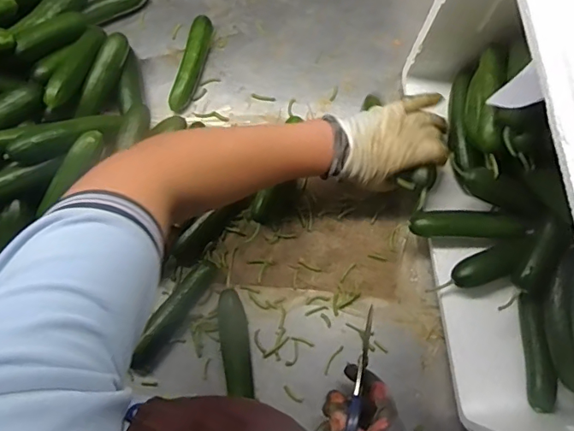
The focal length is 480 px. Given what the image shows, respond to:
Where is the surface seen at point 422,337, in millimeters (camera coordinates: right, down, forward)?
(153, 138, 547)

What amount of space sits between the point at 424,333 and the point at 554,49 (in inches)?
13.44

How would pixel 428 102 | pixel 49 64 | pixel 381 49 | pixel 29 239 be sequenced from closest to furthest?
pixel 29 239 → pixel 428 102 → pixel 49 64 → pixel 381 49

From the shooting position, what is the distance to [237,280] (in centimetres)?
57.7

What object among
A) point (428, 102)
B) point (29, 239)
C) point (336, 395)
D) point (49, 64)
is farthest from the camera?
point (49, 64)

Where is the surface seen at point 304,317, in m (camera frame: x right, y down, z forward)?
(0.020, 0.117, 0.555)

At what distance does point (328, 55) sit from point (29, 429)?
549 mm

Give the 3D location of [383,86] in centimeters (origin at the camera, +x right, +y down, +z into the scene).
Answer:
(12.3, -16.4, 61.3)

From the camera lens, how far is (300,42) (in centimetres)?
63.6

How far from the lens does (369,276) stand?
0.563 metres

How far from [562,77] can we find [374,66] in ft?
1.158

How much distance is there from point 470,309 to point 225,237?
289 mm

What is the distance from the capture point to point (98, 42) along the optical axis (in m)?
0.576

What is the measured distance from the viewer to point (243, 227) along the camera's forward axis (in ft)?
1.914

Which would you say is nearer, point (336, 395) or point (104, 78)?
point (336, 395)

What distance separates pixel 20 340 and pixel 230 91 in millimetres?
453

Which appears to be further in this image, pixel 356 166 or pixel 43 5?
pixel 43 5

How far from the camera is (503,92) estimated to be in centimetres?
45.3

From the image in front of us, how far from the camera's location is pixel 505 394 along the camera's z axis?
0.502m

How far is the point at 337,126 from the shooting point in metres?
0.494

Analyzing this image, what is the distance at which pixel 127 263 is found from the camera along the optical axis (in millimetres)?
300

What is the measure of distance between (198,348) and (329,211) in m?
0.219

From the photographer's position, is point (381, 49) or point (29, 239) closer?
point (29, 239)
